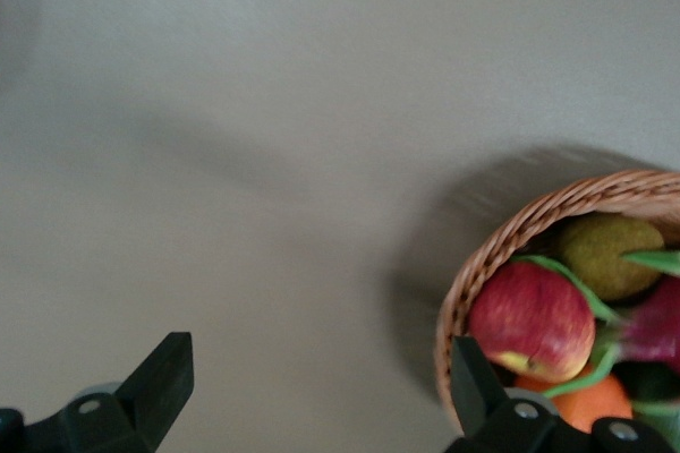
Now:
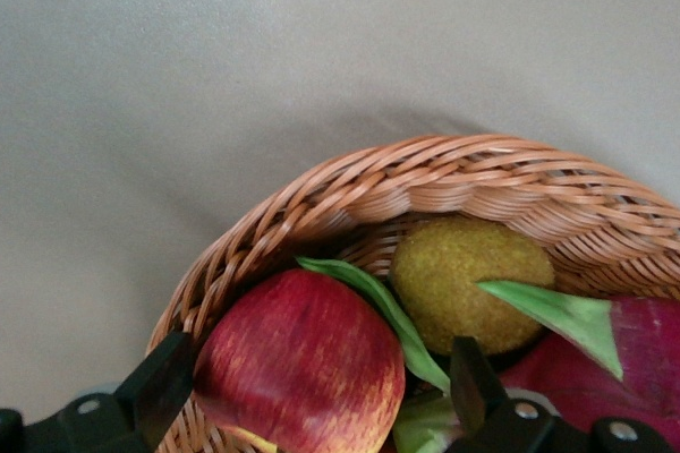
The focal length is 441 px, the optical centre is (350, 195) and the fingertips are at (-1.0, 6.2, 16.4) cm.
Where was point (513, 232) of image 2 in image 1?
[631, 218]
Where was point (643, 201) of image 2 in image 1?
out of view
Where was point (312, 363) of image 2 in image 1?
[553, 316]
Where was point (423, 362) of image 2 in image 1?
[595, 307]
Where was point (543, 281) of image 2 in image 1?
[659, 246]
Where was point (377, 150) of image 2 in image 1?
[552, 196]
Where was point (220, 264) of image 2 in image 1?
[475, 275]
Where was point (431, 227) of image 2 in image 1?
[580, 226]
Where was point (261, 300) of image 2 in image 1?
[509, 284]
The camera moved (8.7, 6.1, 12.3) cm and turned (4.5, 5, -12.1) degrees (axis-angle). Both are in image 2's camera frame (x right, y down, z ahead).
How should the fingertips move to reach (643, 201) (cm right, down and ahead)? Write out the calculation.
In image 1: out of view, so can't triangulate
Depth by eye ≈ 15.6 cm
Right of the camera = (x - centre x) * depth / focal length = (643 - 350) * 15.6 / 441 = 10.4 cm
Down from the camera = (y - centre y) * depth / focal length = (201 - 195) * 15.6 / 441 = 0.2 cm
From the fingertips = (right, down, depth) - fingertips = (10.4, 0.2, 15.6) - (-1.0, 6.2, 16.4) = (11.4, -6.0, -0.8) cm
Between the fingers? no
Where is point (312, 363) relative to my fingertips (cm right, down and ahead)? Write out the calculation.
In image 1: (553, 316)
Lens distortion: small
Corrected for the turn = (553, 316) rotated by (-4.5, -5, 12.1) degrees = (480, 385)
Parallax in x = 480 - 312 = 168 px
Pixels from centre = 480 - 350 = 130 px
Depth = (focal length * move right - pixels from centre * move ahead) / parallax = (441 * 8.7 - 130 * 12.3) / 168 = (3836.7 - 1599) / 168 = 2237.7 / 168 = 13.3 cm
Right of the camera = (x - centre x) * depth / focal length = (312 - 350) * 13.3 / 441 = -1.1 cm
Down from the camera = (y - centre y) * depth / focal length = (363 - 195) * 13.3 / 441 = 5.1 cm
From the fingertips = (right, down, depth) - fingertips = (-1.1, 5.1, 13.3) - (-1.0, 6.2, 16.4) = (-0.1, -1.1, -3.1) cm
Between the fingers? maybe
